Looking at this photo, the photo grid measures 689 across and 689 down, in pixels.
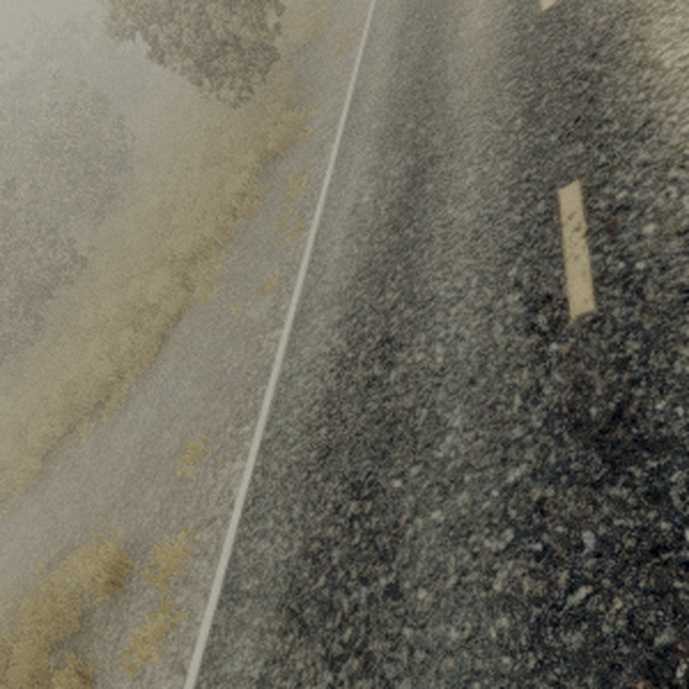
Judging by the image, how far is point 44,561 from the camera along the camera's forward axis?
10661mm

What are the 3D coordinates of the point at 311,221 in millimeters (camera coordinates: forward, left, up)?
(10637, 551, 1781)

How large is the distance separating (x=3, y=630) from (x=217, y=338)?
16.1 feet

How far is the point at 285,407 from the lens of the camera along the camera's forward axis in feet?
24.7

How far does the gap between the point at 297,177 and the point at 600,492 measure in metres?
9.04

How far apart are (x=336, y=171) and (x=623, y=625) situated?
8.16 meters

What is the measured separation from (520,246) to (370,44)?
28.4 ft

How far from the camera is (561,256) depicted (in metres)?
5.77

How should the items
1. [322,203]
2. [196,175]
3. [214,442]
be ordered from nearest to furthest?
1. [214,442]
2. [322,203]
3. [196,175]

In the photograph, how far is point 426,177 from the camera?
8277 mm

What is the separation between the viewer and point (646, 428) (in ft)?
14.2

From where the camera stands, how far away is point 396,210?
8.36 meters

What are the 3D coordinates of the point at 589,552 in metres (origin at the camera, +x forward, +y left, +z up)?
(4.09, -1.24, -1.09)

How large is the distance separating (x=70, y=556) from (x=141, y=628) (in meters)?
3.16

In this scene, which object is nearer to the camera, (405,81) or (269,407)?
(269,407)

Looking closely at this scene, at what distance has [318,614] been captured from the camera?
5.25 metres

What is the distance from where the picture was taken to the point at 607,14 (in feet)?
24.9

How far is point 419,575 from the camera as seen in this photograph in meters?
4.80

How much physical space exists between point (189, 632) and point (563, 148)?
541cm

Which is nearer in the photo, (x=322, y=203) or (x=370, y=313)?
(x=370, y=313)

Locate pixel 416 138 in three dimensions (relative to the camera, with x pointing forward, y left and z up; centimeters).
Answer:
(915, -81, 250)

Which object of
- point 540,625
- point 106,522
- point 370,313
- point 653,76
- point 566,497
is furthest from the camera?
point 106,522

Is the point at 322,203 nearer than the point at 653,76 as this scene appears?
No
